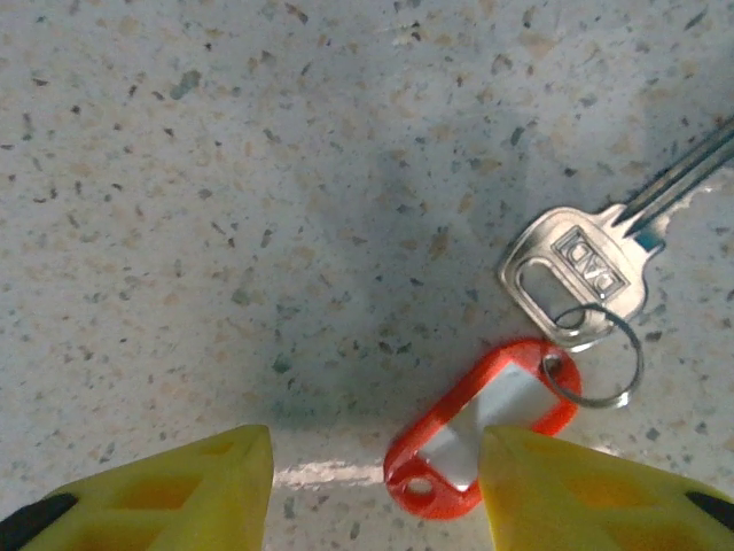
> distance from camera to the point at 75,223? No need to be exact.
99 mm.
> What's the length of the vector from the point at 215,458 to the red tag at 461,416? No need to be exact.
49 mm.
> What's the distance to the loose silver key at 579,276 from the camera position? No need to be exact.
84 mm.
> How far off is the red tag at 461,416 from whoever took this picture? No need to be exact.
94 mm.
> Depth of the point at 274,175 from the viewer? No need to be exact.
89 mm.
